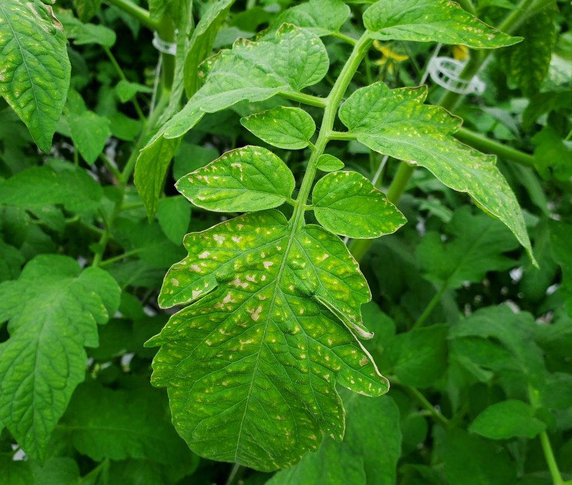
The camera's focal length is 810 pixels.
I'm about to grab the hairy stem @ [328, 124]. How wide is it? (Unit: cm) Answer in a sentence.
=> Measured across, the hairy stem @ [328, 124] comes to 0.4 cm.
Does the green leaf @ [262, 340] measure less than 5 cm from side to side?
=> Nope.
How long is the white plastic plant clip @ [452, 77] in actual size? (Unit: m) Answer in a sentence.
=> Along its longest axis, the white plastic plant clip @ [452, 77] measures 0.035 m.
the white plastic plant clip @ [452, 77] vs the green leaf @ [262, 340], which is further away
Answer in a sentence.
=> Ranking the white plastic plant clip @ [452, 77] and the green leaf @ [262, 340] by depth, the farther comes out as the white plastic plant clip.
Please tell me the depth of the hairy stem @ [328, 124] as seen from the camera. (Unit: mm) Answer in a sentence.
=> Relative to the camera, the hairy stem @ [328, 124] sits at a depth of 321 mm.
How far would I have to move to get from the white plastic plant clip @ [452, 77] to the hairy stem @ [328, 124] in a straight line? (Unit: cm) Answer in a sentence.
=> The white plastic plant clip @ [452, 77] and the hairy stem @ [328, 124] sit about 14.3 cm from each other.
